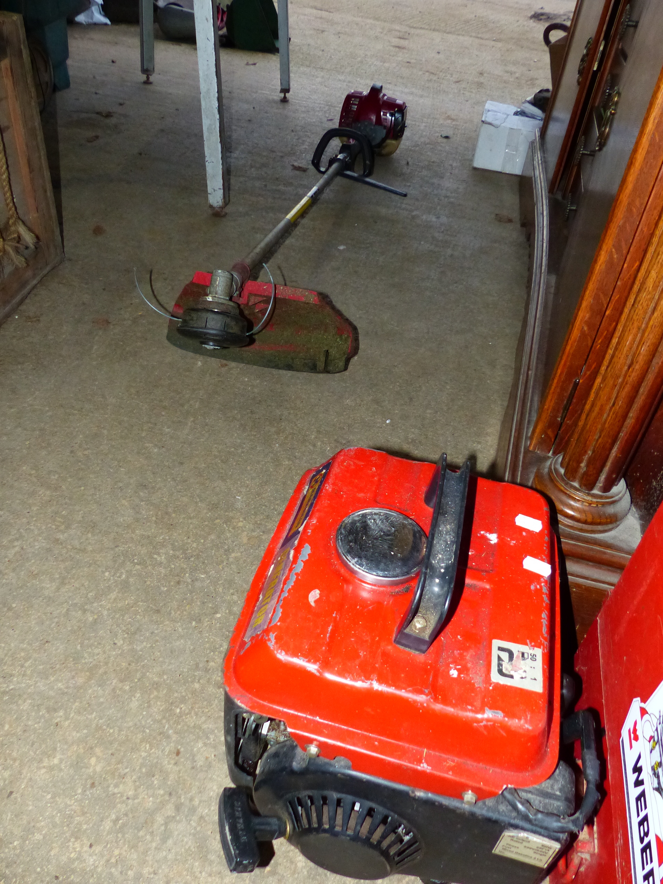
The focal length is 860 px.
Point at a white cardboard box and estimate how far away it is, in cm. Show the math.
Pixel: (504, 138)
Edges: (495, 171), (513, 105)
Size in pixels = sqrt((513 - 495)^2 + (171 - 105)^2) = 68 px
Actual size ≈ 20.7 cm
Depth = focal length * actual size / size in pixels = 860 * 20.7 / 68 = 261.8 cm
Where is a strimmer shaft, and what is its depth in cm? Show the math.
Pixel: (284, 226)
Edges: (237, 277), (343, 163)
Size in pixels = sqrt((343 - 237)^2 + (277 - 163)^2) = 156 px
Actual size ≈ 33.8 cm
Depth = focal length * actual size / size in pixels = 860 * 33.8 / 156 = 186.3 cm
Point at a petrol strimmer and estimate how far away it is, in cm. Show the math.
Pixel: (290, 309)
Edges: (234, 360), (391, 100)
Size in pixels = sqrt((391 - 234)^2 + (360 - 100)^2) = 304 px
Actual size ≈ 61.6 cm
Depth = focal length * actual size / size in pixels = 860 * 61.6 / 304 = 174.3 cm
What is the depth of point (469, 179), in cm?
267.2
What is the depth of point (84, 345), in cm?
176.6
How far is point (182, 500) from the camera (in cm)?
147.5
